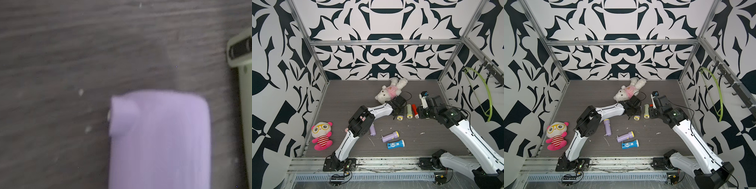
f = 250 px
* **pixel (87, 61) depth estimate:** 10.1 cm
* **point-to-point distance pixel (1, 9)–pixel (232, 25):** 10.1 cm
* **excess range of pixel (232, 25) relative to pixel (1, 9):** 3.1 cm
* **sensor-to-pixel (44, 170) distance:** 9.5 cm
